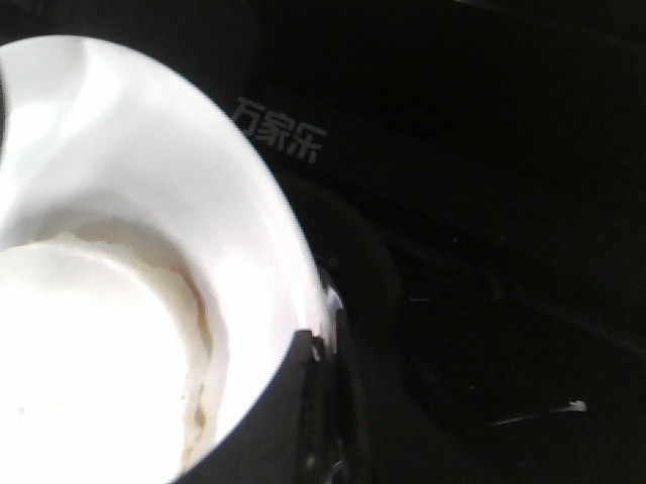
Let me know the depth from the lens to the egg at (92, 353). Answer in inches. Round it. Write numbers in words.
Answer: Six inches.
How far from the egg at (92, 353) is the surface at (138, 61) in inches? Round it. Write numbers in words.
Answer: Four inches.
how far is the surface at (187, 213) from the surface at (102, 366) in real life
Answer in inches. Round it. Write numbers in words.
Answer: Two inches.
